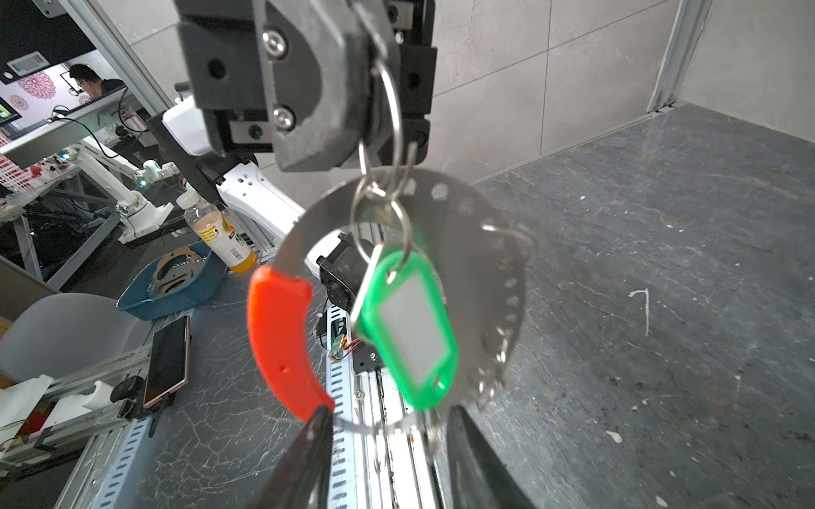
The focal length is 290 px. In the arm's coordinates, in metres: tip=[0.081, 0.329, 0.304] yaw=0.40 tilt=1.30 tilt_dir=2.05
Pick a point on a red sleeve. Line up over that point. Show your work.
Red sleeve: at (279, 340)
Spot straight below the gripper: below the picture
Gap right in the picture: about -0.018 m
Gap up in the picture: about 0.008 m
Picture right, in the arm's axes = (cos(yaw), sin(yaw)) = (cos(0.40), sin(0.40)) = (0.921, 0.389)
Picture up, in the arm's axes = (-sin(yaw), cos(yaw)) = (-0.389, 0.921)
Move = gap right * picture right + gap up * picture up = -0.018 * (0.921, 0.389) + 0.008 * (-0.389, 0.921) = (-0.020, 0.000) m
New position = tip + move = (0.081, 0.329) + (-0.020, 0.000) = (0.061, 0.329) m
Distance to move = sqrt((-0.020)^2 + 0.000^2) = 0.02000 m
Lined up before the move (within 0.02 m)? 0.02000 >= 0.02, so no
